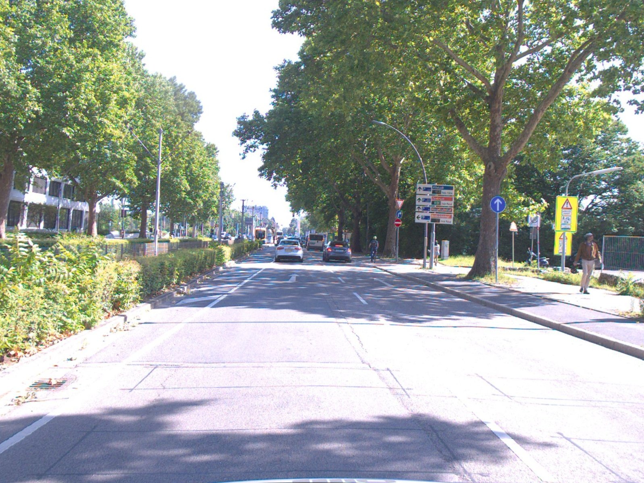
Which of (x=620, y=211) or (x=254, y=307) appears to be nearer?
(x=254, y=307)

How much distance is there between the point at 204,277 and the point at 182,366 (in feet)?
57.5

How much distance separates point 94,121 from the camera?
158ft

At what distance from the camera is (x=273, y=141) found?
49326 millimetres

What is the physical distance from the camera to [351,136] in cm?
5222

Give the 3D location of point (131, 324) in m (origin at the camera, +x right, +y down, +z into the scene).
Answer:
(-3.51, 1.45, 11.95)

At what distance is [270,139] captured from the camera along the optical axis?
49422 mm

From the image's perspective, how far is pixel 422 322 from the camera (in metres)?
13.9

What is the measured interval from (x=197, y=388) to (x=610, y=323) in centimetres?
1045

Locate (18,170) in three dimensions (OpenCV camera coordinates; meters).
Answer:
(-23.00, -5.12, 48.83)

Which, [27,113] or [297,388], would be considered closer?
[297,388]

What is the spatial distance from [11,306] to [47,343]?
1502 millimetres

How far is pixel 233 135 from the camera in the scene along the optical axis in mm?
52380

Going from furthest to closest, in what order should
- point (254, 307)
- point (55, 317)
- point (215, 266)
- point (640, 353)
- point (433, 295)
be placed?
point (215, 266)
point (433, 295)
point (254, 307)
point (640, 353)
point (55, 317)

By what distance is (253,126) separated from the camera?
2102 inches

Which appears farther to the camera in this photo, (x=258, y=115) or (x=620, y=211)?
(x=620, y=211)

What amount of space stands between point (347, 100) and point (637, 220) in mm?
49528

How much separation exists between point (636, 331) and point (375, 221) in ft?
198

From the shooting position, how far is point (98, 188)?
68759mm

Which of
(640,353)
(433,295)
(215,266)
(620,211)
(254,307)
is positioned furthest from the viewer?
(620,211)

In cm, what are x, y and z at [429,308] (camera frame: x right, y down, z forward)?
(279, 166, 1699)

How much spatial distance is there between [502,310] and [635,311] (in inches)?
121

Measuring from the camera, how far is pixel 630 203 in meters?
59.4
